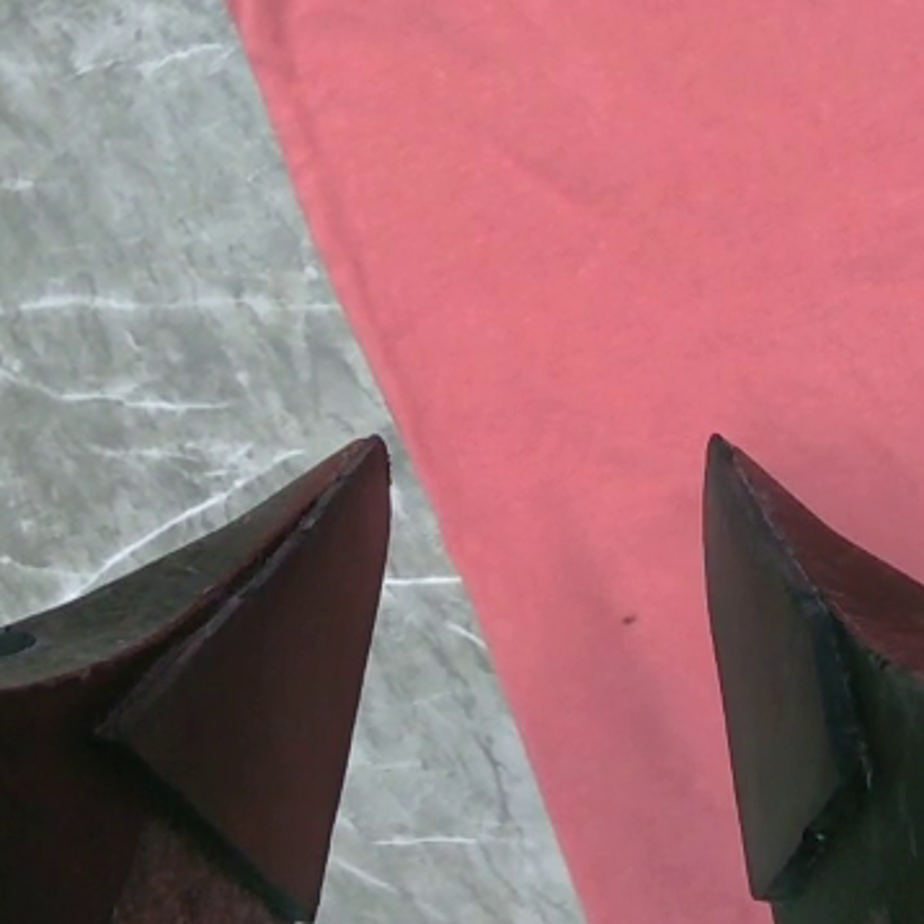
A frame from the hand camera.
If the hand keeps moving straight where it points, how far until the fingertips are level with the thin dusty-red t-shirt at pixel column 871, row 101?
a) 0.084 m
b) 0.057 m
c) 0.122 m
d) 0.039 m

c) 0.122 m

What lateral correction lines the TCP up with the thin dusty-red t-shirt?
a) left: 0.075 m
b) right: 0.075 m

b) right: 0.075 m

